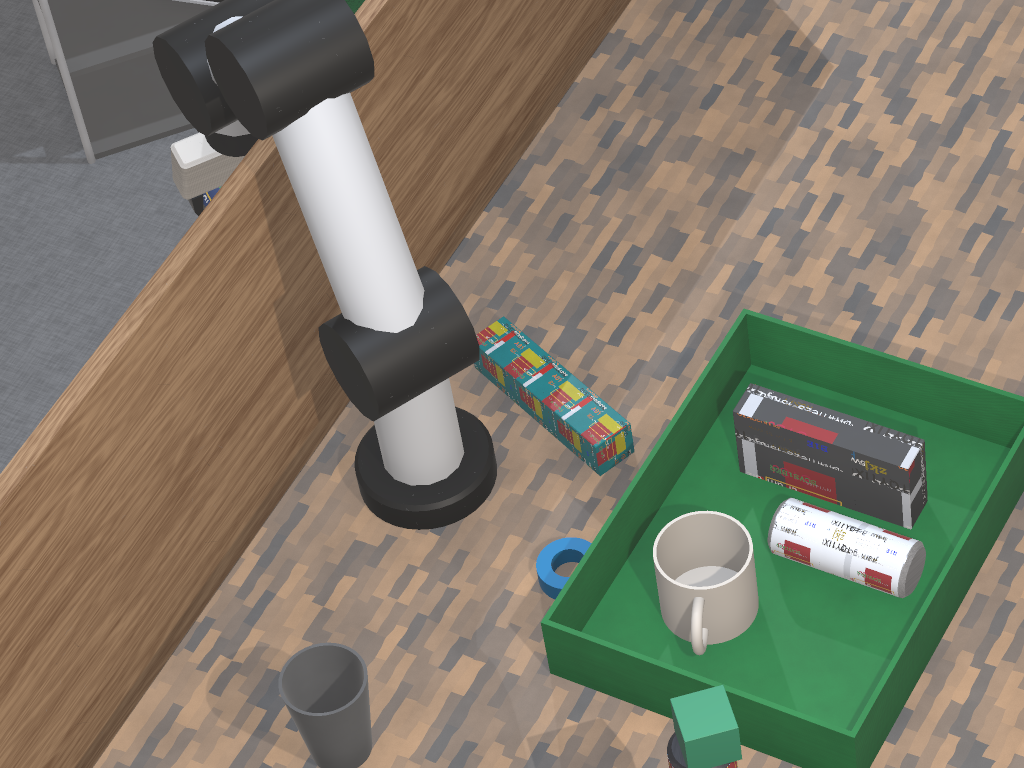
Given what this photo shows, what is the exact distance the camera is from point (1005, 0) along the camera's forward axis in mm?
3439

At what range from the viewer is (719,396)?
3.096 m

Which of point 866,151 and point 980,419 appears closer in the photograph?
point 980,419

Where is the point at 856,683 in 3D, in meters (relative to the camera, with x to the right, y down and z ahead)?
(0.300, 0.261, 2.888)

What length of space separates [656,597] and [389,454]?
0.280 meters

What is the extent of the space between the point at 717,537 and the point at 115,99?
2132 millimetres

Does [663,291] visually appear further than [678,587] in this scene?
Yes

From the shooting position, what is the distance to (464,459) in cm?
306.9

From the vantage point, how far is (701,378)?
3.047 m

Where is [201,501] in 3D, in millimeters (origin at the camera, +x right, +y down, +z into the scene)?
(-285, 108, 3037)

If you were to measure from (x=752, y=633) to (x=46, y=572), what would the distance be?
0.623 m

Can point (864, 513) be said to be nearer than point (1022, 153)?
Yes

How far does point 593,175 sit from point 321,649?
0.695 m

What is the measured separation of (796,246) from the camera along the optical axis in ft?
10.645

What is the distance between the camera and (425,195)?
3.271 meters

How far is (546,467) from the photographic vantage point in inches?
121.93

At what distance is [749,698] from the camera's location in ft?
9.198

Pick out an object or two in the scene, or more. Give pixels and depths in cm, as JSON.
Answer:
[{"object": "box", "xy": [554, 396], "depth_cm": 309.6}, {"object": "mug", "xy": [706, 578], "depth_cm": 297.9}]
